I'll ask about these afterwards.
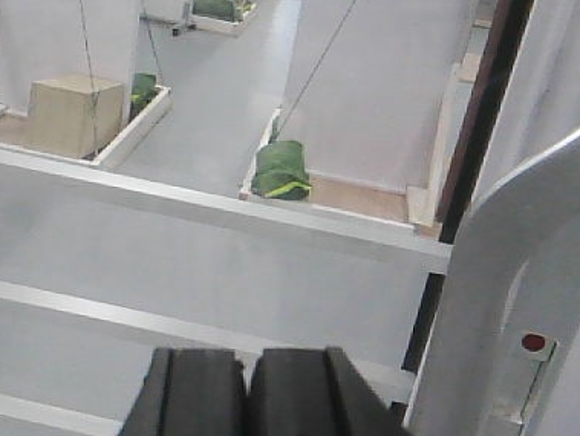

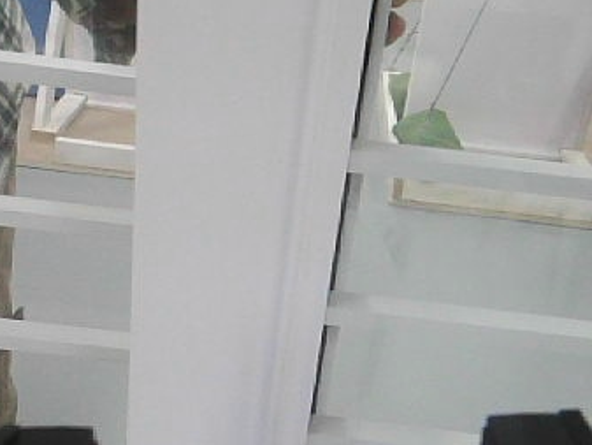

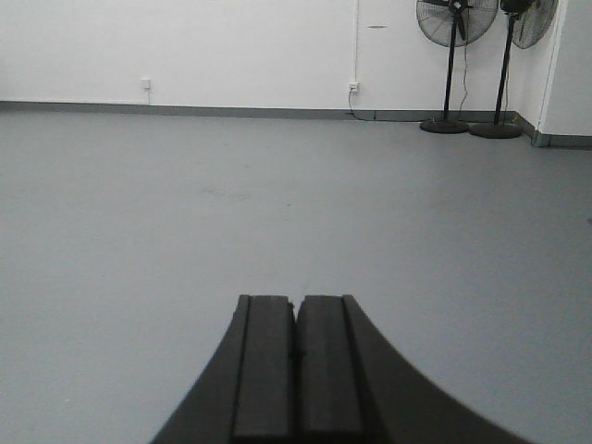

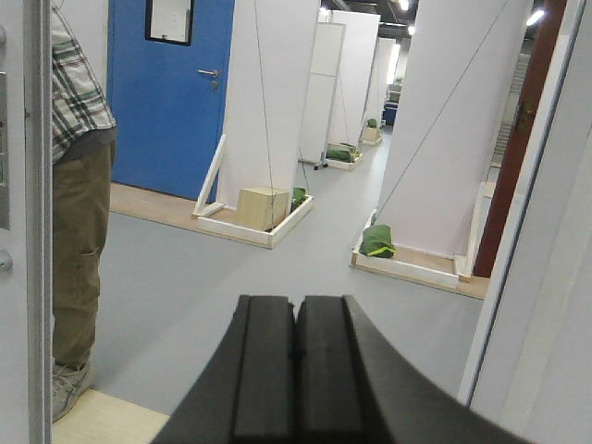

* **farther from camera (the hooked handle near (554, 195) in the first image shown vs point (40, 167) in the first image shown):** Point (40, 167) in the first image shown
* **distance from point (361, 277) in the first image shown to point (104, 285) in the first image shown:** 5 in
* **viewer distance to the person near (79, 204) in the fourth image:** 49 in
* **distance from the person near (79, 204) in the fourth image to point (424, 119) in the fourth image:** 93 in
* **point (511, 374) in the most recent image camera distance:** 20 in
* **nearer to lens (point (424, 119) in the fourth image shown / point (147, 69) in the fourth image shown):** Point (424, 119) in the fourth image shown
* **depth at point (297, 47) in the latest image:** 124 in
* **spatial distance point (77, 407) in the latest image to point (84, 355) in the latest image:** 6 in
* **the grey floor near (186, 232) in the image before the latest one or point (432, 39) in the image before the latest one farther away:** Point (432, 39) in the image before the latest one
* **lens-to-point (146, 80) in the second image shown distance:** 12 in
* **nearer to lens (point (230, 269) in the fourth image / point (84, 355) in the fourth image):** Point (84, 355) in the fourth image
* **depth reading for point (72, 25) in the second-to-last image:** 174 in
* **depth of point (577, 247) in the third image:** 76 in
